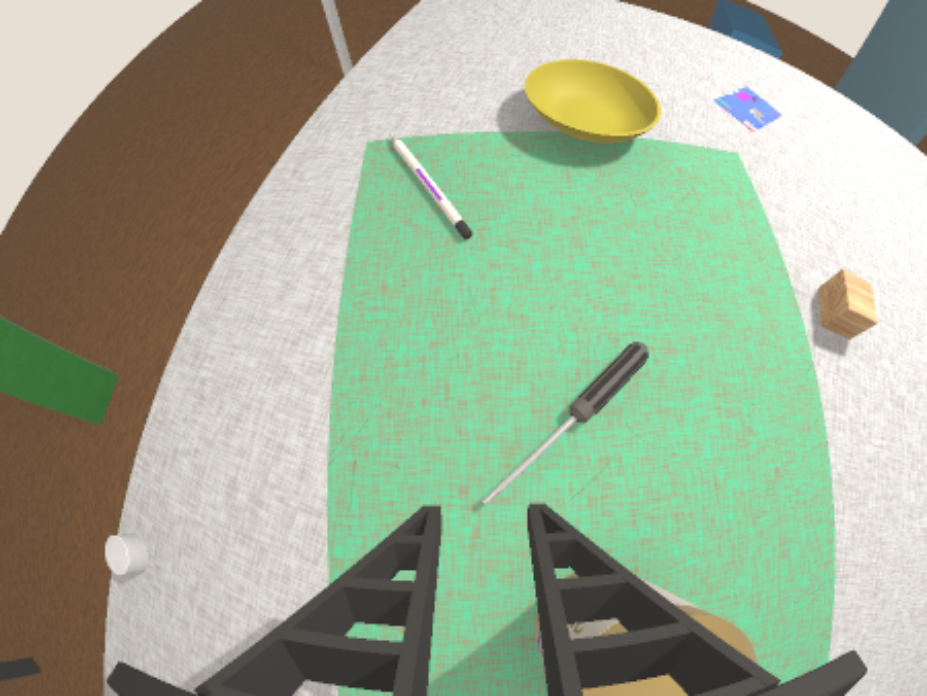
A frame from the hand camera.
(1) Which way should I jog the tool to line it up with the bowl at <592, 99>, left or right?
1. left
2. right
Solution: 2. right
(2) Which is nearer the fingertip pads, the point at <829, 612> or the screwdriver?
1. the point at <829, 612>
2. the screwdriver
Solution: 2. the screwdriver
(3) Operator here: in the gripper camera, should I jog up or down to aim at the cube?
1. down
2. up
Solution: 2. up
(4) vertical offset, wrist-cam image, gripper line to the pen
1. down 10.0 cm
2. up 10.0 cm
Solution: 2. up 10.0 cm
(5) How far laterally do the gripper fingers have to travel to be aligned with the cylinder?
1. left 23.4 cm
2. right 23.4 cm
Solution: 1. left 23.4 cm
(6) Estimate the vertical offset, in the gripper's frame, from the end-effector axis to the bowl.
1. up 19.7 cm
2. down 19.7 cm
Solution: 1. up 19.7 cm
(7) Is the TCP nearer the point at <635, 408> or the point at <893, 596>?
1. the point at <893, 596>
2. the point at <635, 408>
Solution: 2. the point at <635, 408>
